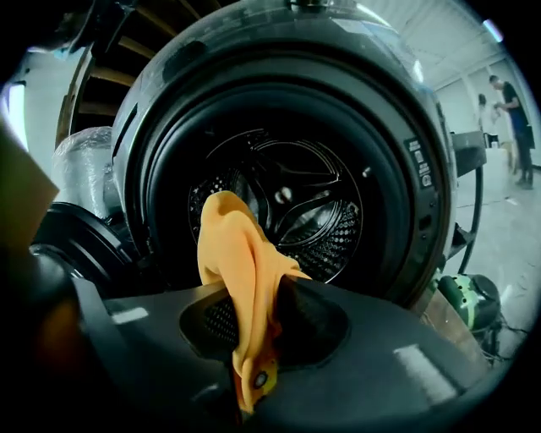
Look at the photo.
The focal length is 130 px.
- point (272, 208) depth (from camera): 57.0 cm.
- point-to-point distance point (155, 195)–point (272, 208): 46.0 cm.
- point (154, 189) camera depth: 14.2 cm.
- depth of point (155, 195): 14.6 cm.
- point (152, 194) distance from viewpoint: 14.3 cm.
- point (172, 111) distance from viewpoint: 10.3 cm.
